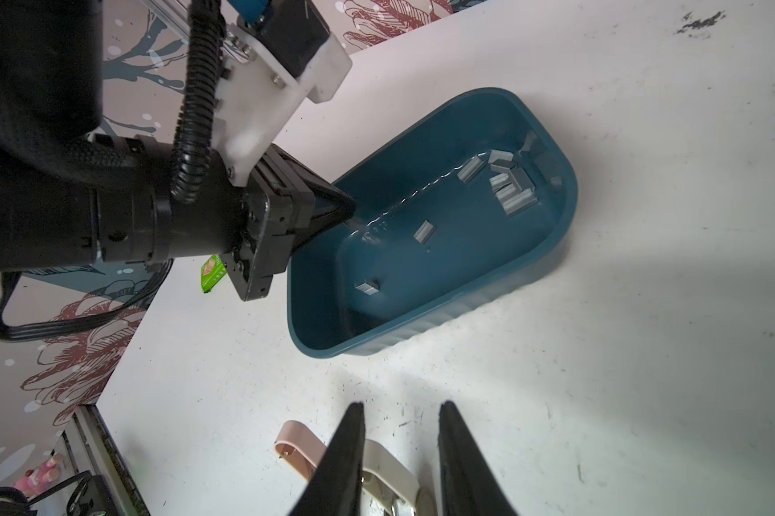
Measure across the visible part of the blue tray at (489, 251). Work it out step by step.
Physical size: about 24.1 cm
Edges: (289, 326), (558, 147)
Size in pixels = sqrt((558 - 289)^2 + (326 - 147)^2) = 323 px
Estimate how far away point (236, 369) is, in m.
0.373
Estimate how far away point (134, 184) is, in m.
0.129
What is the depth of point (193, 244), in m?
0.153
